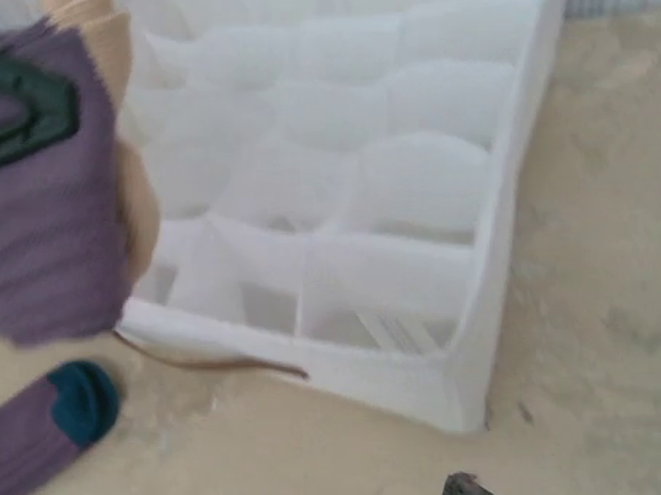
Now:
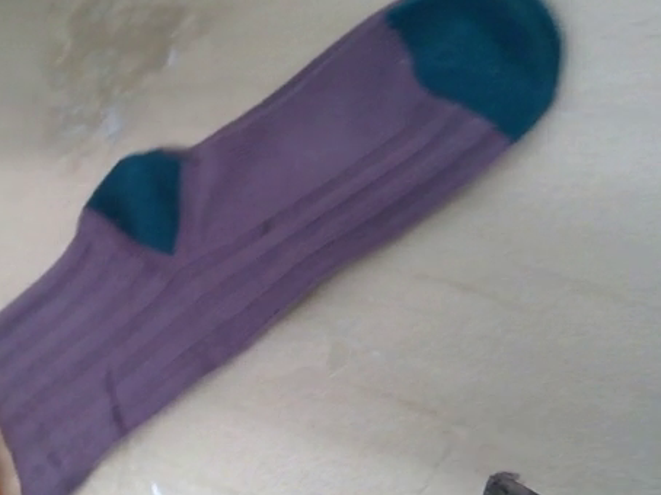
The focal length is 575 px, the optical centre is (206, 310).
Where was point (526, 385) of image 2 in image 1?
out of view
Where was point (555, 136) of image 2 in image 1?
out of view
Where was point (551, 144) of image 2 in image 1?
out of view
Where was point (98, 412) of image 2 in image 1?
out of view
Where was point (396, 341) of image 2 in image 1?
out of view
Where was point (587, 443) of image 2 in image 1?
out of view
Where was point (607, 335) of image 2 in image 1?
out of view
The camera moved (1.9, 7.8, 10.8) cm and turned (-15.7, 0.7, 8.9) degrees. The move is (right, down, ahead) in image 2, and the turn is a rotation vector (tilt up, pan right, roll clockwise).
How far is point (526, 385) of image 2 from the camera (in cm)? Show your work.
Same point in image 1: out of view, so can't triangulate
Estimated depth ≈ 18.2 cm
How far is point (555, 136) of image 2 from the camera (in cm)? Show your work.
Same point in image 1: out of view, so can't triangulate
Estimated depth ≈ 19.5 cm
